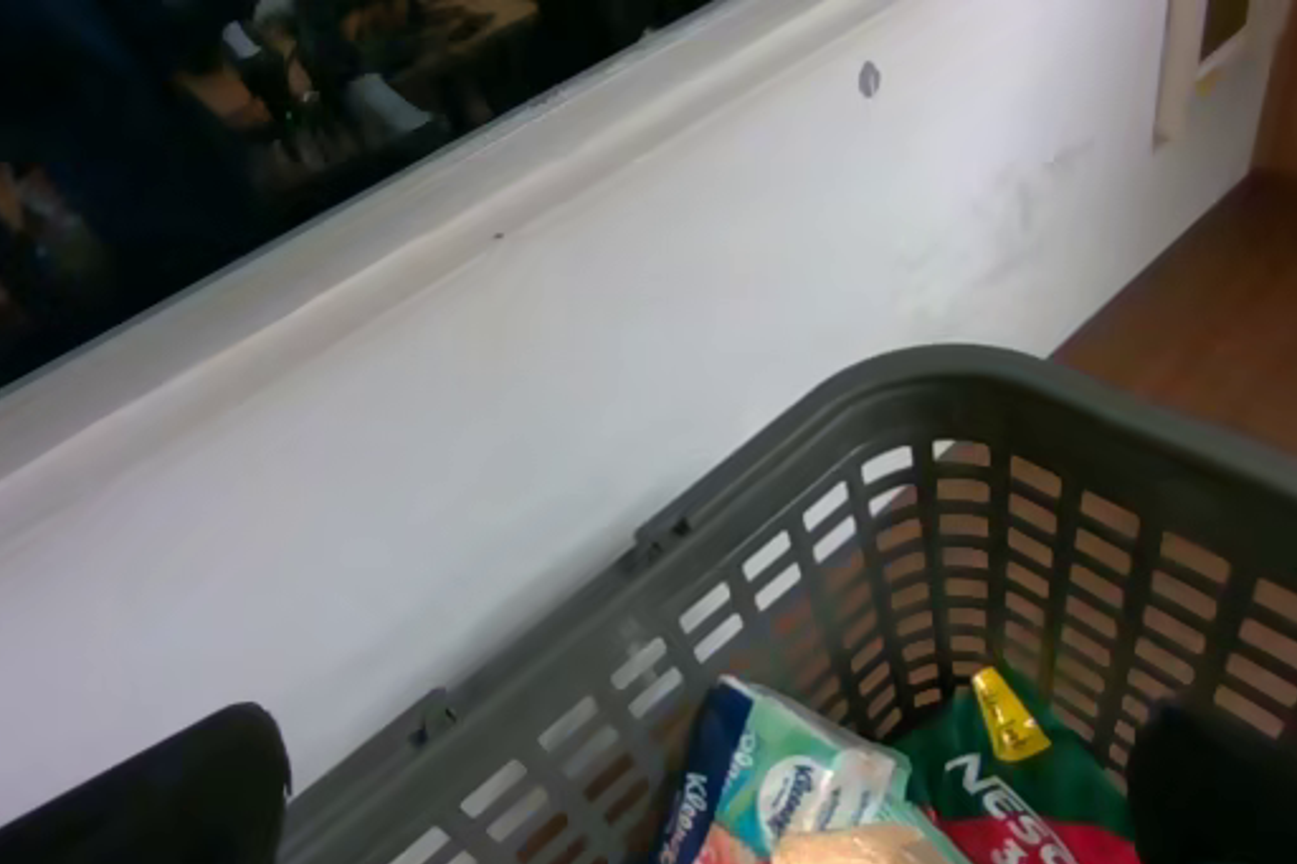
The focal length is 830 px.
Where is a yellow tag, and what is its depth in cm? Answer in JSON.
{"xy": [1019, 738], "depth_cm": 44.5}
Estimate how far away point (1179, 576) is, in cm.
32.2
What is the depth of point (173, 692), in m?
0.357
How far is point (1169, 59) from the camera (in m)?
0.666
